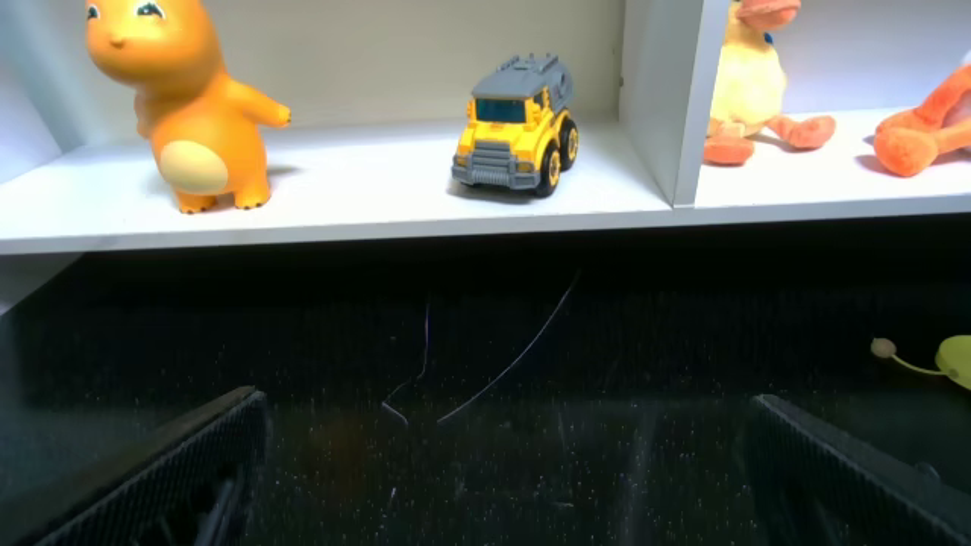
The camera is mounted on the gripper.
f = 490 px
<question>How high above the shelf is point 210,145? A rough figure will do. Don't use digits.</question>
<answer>two inches</answer>
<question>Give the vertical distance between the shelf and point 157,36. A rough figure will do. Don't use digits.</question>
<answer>four inches</answer>
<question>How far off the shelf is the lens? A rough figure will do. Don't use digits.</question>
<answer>six inches</answer>
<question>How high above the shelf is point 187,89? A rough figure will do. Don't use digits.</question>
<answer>three inches</answer>
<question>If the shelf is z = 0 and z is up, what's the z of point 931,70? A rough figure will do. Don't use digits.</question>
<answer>one inch</answer>
